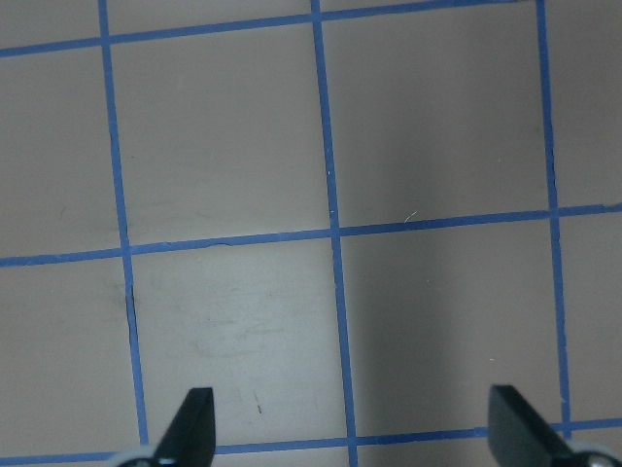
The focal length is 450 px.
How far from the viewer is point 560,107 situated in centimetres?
49.3

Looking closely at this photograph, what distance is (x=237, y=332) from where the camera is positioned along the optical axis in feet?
1.69

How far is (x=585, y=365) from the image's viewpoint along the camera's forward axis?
19.69 inches

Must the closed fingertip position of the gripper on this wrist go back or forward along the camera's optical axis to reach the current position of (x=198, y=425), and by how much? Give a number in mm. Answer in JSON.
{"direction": "back", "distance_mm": 34}

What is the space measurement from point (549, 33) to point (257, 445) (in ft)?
1.86

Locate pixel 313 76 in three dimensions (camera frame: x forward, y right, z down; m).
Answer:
(0.503, -0.002, -0.175)

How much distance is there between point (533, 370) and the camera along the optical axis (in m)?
0.50

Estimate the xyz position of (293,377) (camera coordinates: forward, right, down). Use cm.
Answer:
(51.5, -2.6, 16.5)

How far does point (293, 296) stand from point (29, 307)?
0.31 m

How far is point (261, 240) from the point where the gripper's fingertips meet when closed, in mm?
362

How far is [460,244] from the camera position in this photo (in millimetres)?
502

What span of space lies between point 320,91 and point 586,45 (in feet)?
0.97

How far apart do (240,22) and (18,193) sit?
1.060 feet

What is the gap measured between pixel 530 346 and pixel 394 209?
21.6cm

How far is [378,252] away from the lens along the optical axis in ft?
1.66

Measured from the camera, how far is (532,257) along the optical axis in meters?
0.50

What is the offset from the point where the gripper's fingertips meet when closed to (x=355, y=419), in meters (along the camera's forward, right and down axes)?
(0.353, 0.034, 0.155)

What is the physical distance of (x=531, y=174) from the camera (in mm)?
496

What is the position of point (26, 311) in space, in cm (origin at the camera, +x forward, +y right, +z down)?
(52.6, -33.9, 9.3)

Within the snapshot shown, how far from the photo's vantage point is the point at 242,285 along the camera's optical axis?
1.688ft

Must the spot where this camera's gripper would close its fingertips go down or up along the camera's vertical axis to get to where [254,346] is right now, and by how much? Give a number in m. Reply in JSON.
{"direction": "down", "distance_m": 0.073}

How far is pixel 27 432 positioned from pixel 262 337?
1.002 feet
